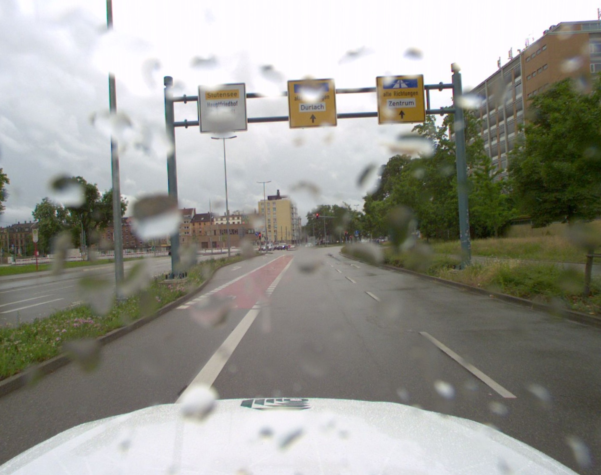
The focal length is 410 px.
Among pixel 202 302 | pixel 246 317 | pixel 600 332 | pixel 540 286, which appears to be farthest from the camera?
pixel 202 302

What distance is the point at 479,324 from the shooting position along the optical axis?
7640 millimetres

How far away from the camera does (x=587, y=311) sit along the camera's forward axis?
8.10m

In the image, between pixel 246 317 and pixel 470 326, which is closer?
pixel 470 326

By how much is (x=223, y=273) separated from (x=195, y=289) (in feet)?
31.4

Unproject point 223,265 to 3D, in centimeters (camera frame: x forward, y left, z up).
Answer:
(2986, 579, -206)

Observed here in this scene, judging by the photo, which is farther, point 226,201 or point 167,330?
point 226,201

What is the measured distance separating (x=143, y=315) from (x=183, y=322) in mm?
848

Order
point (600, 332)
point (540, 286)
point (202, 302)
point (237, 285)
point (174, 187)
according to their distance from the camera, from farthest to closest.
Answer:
point (237, 285) > point (174, 187) > point (202, 302) > point (540, 286) > point (600, 332)

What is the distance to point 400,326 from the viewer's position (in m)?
7.48

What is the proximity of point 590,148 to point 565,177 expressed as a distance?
0.87 m

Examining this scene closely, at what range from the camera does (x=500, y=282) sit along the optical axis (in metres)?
11.9

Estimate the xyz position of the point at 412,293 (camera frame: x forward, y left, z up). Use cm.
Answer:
(1232, -319, -160)

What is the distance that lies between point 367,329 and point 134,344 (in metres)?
3.96

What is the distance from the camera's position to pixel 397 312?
892cm

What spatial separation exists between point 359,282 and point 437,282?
9.18ft

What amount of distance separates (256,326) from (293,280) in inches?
391

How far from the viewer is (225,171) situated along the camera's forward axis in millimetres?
40952

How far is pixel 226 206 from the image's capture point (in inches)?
1612

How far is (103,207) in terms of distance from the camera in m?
51.7

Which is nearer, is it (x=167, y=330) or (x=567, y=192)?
(x=167, y=330)

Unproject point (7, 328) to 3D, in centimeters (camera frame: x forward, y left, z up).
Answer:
(691, 521, -160)

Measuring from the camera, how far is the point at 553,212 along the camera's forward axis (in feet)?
97.9
